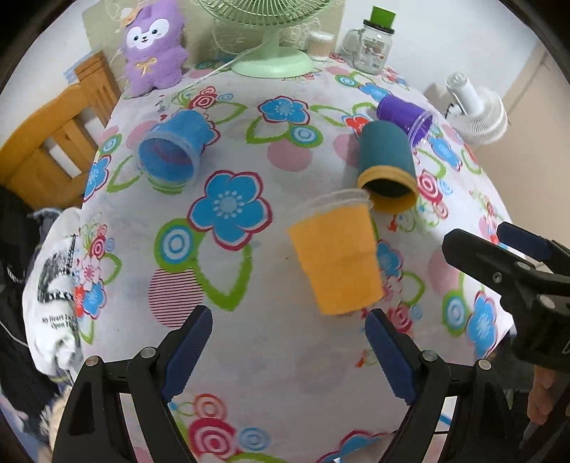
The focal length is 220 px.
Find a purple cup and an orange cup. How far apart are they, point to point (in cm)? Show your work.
Purple cup: at (404, 116), depth ≈ 23.2 cm
Orange cup: at (335, 256), depth ≈ 14.7 cm
Gap across the image ≈ 23.1 cm
Depth gap = 23.2 - 14.7 = 8.5 cm
Straight-line distance = √(gap across the image² + depth gap²) = √(23.1² + 8.5²) = 24.6 cm
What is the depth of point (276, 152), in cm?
24.6
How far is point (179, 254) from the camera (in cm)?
19.5
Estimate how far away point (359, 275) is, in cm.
14.9
